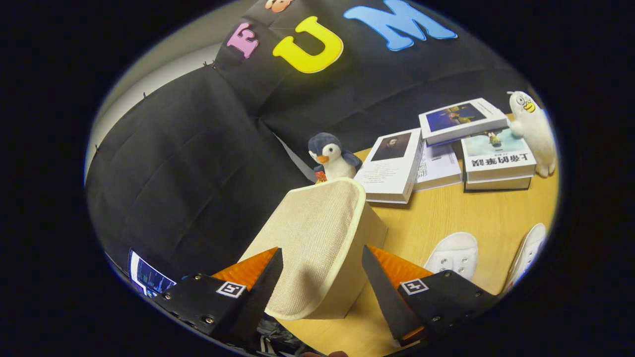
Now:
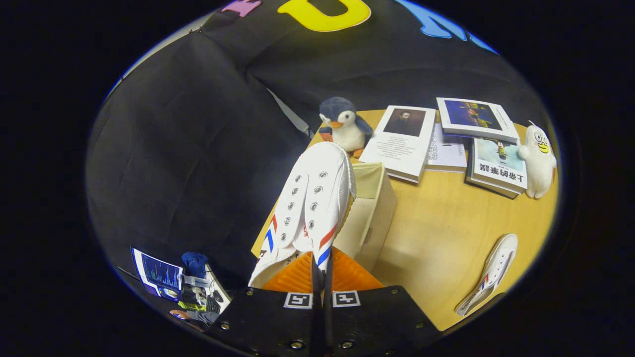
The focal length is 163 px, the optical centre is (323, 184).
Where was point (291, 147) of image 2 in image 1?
hidden
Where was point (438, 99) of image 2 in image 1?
[420, 116]
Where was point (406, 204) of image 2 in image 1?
[397, 230]
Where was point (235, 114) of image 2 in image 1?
[248, 159]
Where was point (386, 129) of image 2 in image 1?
[373, 158]
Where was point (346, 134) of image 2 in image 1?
[334, 169]
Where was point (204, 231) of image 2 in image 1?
[208, 263]
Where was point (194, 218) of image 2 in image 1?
[200, 248]
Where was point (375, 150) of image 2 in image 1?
[361, 179]
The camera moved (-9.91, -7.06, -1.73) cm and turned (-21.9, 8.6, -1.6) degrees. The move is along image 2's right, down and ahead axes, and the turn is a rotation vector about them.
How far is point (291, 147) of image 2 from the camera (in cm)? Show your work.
In image 1: hidden, so can't triangulate
Depth by eye ~ 106.5 cm
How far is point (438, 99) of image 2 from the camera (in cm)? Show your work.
In image 1: (420, 116)
Lens distortion: too large to triangulate
Depth by eye ~ 33.6 cm
